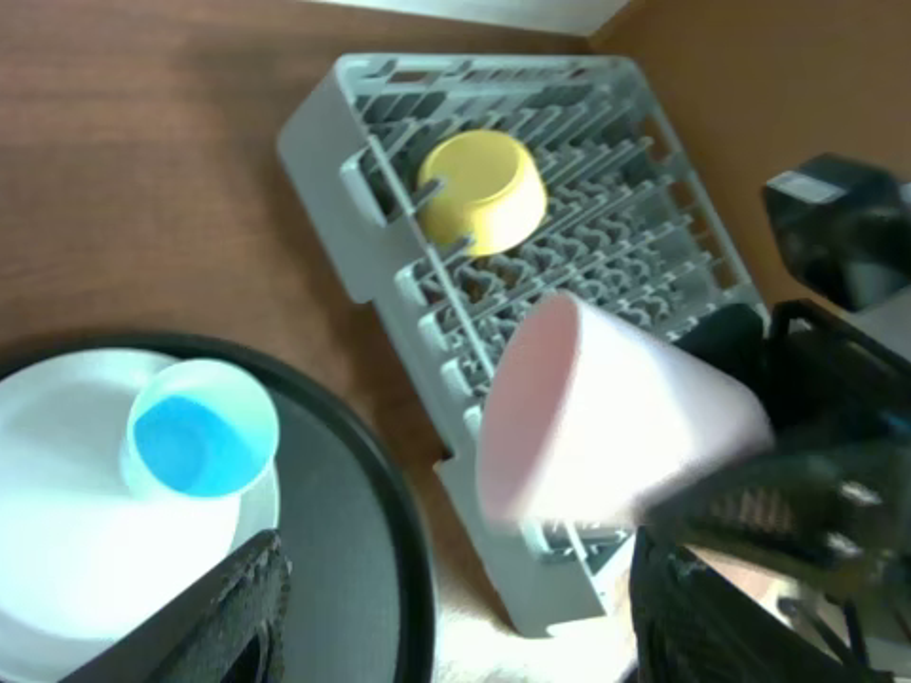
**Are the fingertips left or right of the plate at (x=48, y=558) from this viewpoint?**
Right.

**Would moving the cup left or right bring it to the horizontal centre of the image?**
Right.

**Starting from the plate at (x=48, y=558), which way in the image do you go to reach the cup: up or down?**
Up.

